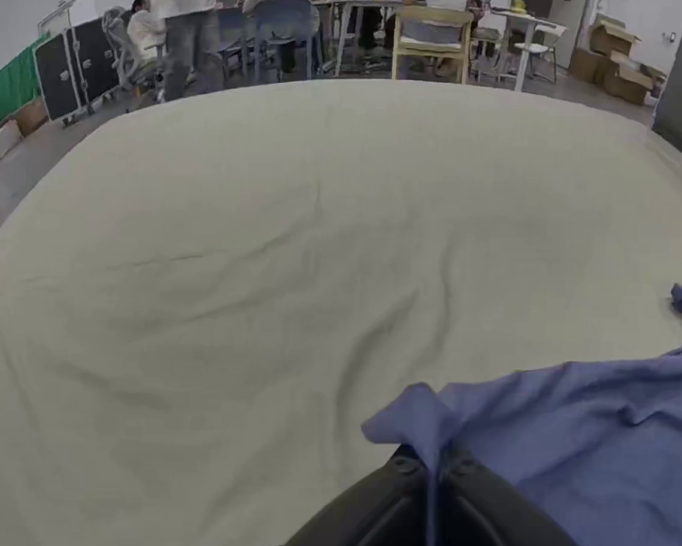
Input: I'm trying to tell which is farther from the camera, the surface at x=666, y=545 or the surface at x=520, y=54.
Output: the surface at x=520, y=54
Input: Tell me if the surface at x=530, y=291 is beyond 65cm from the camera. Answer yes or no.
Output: no
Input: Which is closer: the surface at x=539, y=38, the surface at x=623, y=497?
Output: the surface at x=623, y=497
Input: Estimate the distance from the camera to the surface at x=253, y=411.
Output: ~25.2cm
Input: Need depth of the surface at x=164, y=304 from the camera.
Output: ~34.4cm
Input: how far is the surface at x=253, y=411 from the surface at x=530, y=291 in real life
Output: ~28.5cm
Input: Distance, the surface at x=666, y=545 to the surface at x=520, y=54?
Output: ~476.5cm
